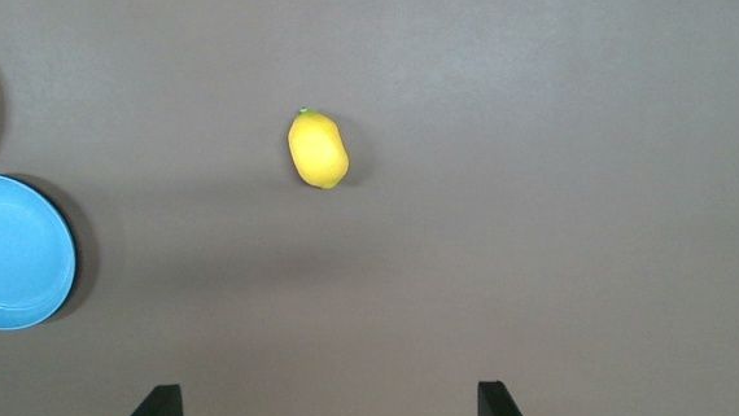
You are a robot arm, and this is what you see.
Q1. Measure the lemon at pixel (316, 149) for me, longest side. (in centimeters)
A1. 9.0 cm

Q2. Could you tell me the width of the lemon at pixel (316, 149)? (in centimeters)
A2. 5.6 cm

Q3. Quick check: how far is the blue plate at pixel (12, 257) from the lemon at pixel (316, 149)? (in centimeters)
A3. 41.5 cm

